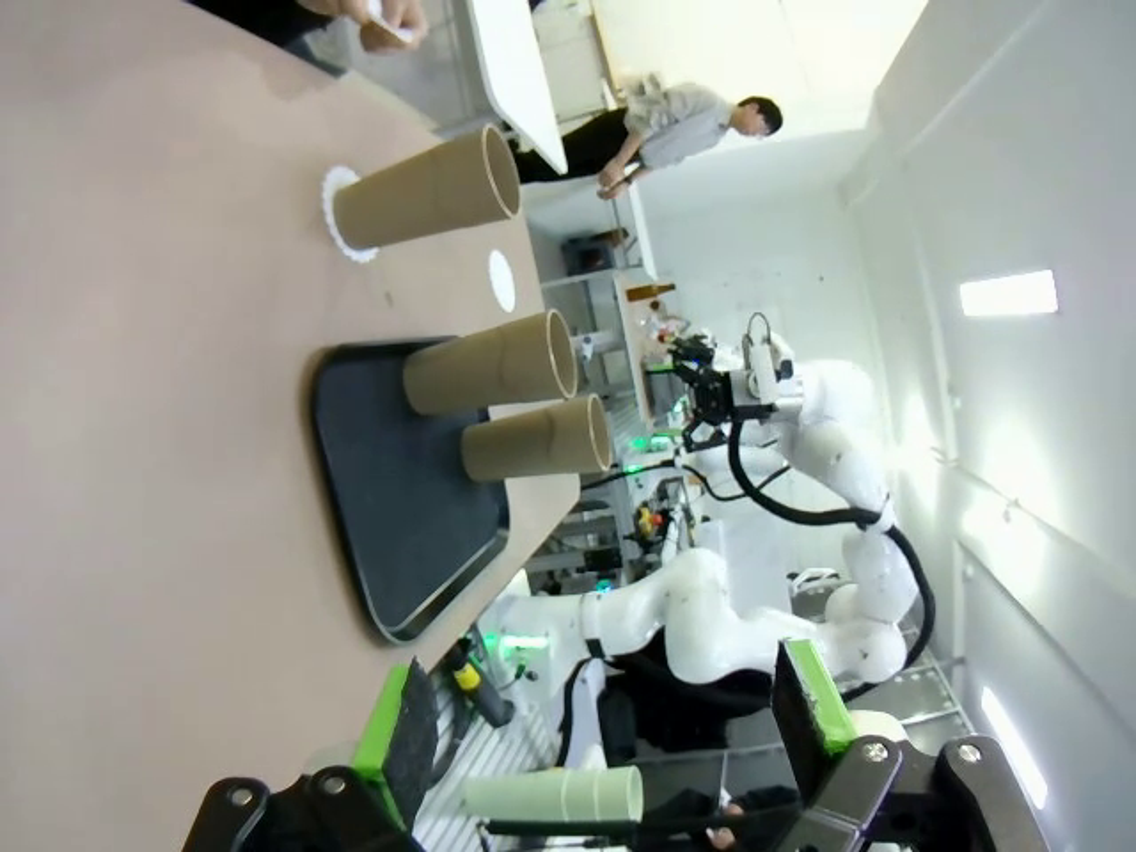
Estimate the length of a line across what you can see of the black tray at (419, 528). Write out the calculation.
Actual span ≈ 26.0 cm
Edge pixels: (382, 344), (442, 609)
Apparent span = √((442 − 382)² + (609 − 344)²) = 272 px
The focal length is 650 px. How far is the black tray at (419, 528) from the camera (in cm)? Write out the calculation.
Distance from the camera = focal length × actual span ÷ apparent span = 650 × 26.0 ÷ 272 = 62.1 cm
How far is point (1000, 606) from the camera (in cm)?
316.0
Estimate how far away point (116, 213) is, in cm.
30.5
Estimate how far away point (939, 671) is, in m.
3.839
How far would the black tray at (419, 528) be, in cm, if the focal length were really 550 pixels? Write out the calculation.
Distance from the camera = focal length × actual span ÷ apparent span = 550 × 26.0 ÷ 272 = 52.6 cm
